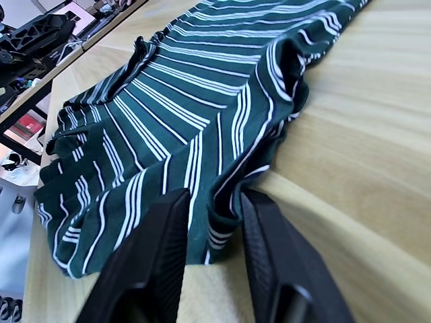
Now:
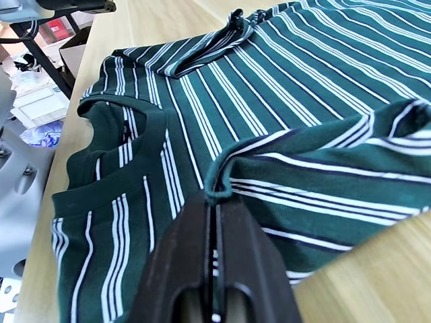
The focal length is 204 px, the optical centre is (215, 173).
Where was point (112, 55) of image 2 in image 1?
[63, 107]
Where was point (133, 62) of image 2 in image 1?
[79, 105]
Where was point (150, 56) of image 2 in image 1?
[89, 95]
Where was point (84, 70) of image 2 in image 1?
[49, 129]
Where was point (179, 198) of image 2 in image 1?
[117, 161]
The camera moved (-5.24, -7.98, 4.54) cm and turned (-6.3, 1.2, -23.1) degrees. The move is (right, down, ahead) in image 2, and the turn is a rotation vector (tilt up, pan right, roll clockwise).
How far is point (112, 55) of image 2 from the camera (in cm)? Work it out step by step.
In image 1: (63, 107)
Lens distortion: small
With the camera's turn undone = (63, 107) rotated by (6.3, -1.2, 23.1) degrees = (93, 20)
Parallax in y = 20 - 55 = -35 px
Pixels from centre = 20 - 173 = -153 px
Depth = (focal length * move down - pixels from centre * move ahead) / parallax = (204 * (-7.98) - (-153) * 4.54) / (-35) = (-1627.92 - (-694.62)) / (-35) = -933.3 / (-35) = 26.7 cm
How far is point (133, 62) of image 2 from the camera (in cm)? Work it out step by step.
In image 1: (79, 105)
Lens distortion: small
With the camera's turn undone = (79, 105) rotated by (6.3, -1.2, 23.1) degrees = (110, 25)
Parallax in y = 25 - 62 = -37 px
Pixels from centre = 25 - 173 = -148 px
Depth = (focal length * move down - pixels from centre * move ahead) / parallax = (204 * (-7.98) - (-148) * 4.54) / (-37) = (-1627.92 - (-671.92)) / (-37) = -956 / (-37) = 25.8 cm
